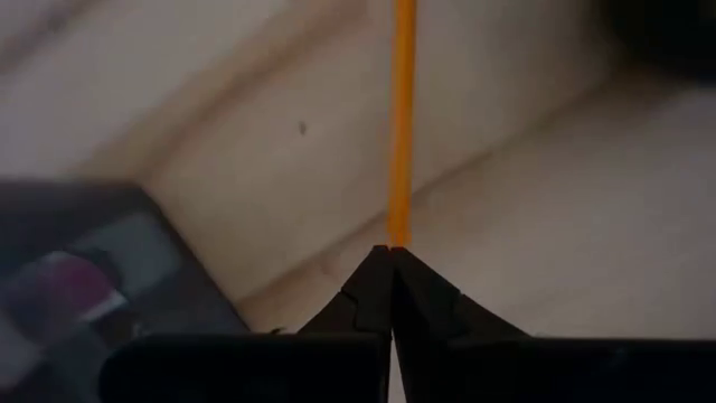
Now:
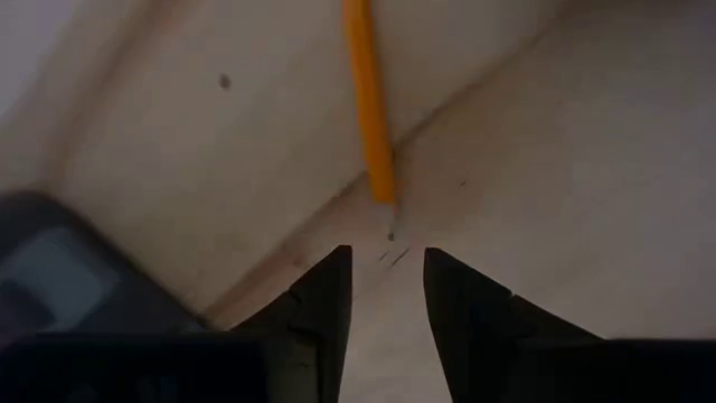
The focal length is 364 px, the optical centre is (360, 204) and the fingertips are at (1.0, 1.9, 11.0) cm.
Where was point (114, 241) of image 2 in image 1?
[180, 232]
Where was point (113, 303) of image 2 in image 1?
[175, 280]
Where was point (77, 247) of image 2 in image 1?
[155, 231]
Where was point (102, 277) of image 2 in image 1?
[170, 257]
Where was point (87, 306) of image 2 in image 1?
[156, 278]
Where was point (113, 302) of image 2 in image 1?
[171, 281]
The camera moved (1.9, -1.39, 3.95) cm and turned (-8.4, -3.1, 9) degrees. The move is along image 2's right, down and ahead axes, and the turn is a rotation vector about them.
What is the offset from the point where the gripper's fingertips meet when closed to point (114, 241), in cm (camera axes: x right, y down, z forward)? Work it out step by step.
In image 1: (180, 232)
Lens distortion: small
With the camera's turn undone = (180, 232) rotated by (8.4, 3.1, -9) degrees = (207, 204)
Disparity in x = 207 - 114 = 93 px
Pixels from centre = 207 - 360 = -153 px
Depth = (focal length * move right - pixels from centre * move ahead) / disparity = (364 * 1.9 - (-153) * 3.95) / 93 = (691.6 - (-604.35)) / 93 = 1295.95 / 93 = 13.9 cm
Right of the camera = (x - centre x) * depth / focal length = (114 - 360) * 13.9 / 364 = -9.4 cm
Down from the camera = (y - centre y) * depth / focal length = (241 - 204) * 13.9 / 364 = 1.4 cm
From the fingertips = (right, down, depth) - fingertips = (-9.4, 1.4, 13.9) - (1.0, 1.9, 11.0) = (-10.4, -0.5, 2.9) cm
Between the fingers? no
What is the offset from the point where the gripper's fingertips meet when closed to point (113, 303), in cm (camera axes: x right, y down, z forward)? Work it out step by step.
In image 1: (175, 280)
Lens distortion: small
With the camera's turn undone = (175, 280) rotated by (8.4, 3.1, -9) degrees = (212, 250)
Disparity in x = 212 - 113 = 99 px
Pixels from centre = 212 - 360 = -148 px
Depth = (focal length * move right - pixels from centre * move ahead) / disparity = (364 * 1.9 - (-148) * 3.95) / 99 = (691.6 - (-584.6)) / 99 = 1276.2 / 99 = 12.9 cm
Right of the camera: about -8.9 cm
Down from the camera: about 3.6 cm
From the fingertips = (right, down, depth) - fingertips = (-8.9, 3.6, 12.9) - (1.0, 1.9, 11.0) = (-9.9, 1.7, 1.9) cm
Between the fingers? no
